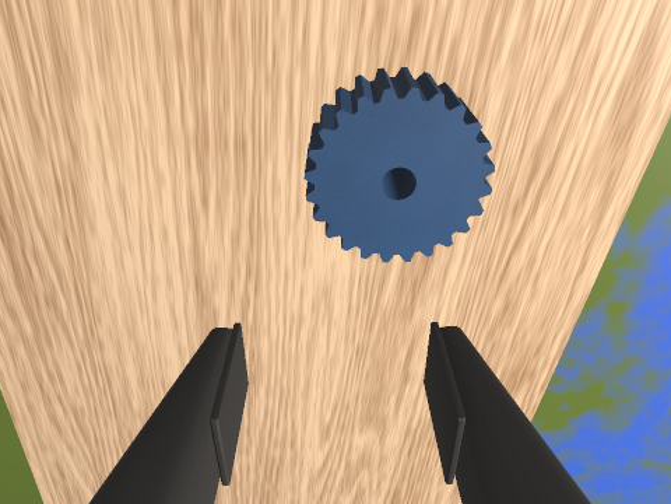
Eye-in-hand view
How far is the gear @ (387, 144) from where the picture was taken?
Seen from the camera, the gear @ (387, 144) lies at a depth of 0.135 meters.

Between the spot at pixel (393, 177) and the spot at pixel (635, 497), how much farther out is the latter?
The distance from the camera to the spot at pixel (635, 497) minus the distance to the spot at pixel (393, 177) comes out to 0.106 meters.

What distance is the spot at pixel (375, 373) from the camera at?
From the viewpoint of this photo, the spot at pixel (375, 373) is 0.213 meters away.

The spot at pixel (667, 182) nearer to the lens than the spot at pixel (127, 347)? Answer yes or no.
yes

